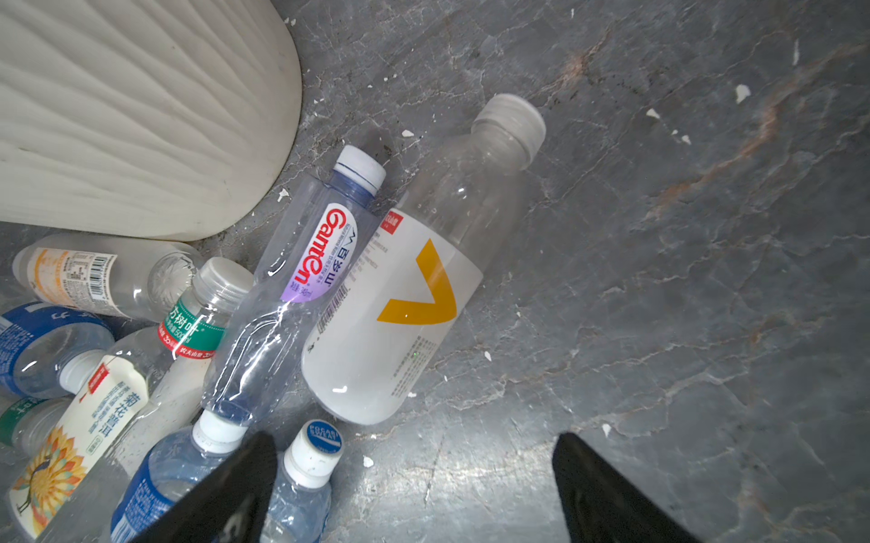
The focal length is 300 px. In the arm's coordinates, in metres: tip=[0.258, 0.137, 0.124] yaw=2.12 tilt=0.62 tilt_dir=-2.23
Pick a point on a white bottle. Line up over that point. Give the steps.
White bottle: at (400, 306)
Spot straight below the gripper: (455, 368)
Gap right in the picture ≈ -0.019 m
Gap up in the picture ≈ 0.041 m
Picture right, in the arm's axes = (cos(yaw), sin(yaw)) = (cos(2.12), sin(2.12)) = (-0.522, 0.853)
Picture up, in the arm's axes = (-sin(yaw), cos(yaw)) = (-0.853, -0.522)
Move = gap right × picture right + gap up × picture up = -0.019 × (-0.522, 0.853) + 0.041 × (-0.853, -0.522) = (-0.025, -0.038) m
Goal = tip + move = (0.258, 0.137) + (-0.025, -0.038) = (0.233, 0.099) m
Length of the move = √((-0.025)² + (-0.038)²) = 0.045 m
Already lined up (within 0.02 m)? 0.045 ≥ 0.02, so no
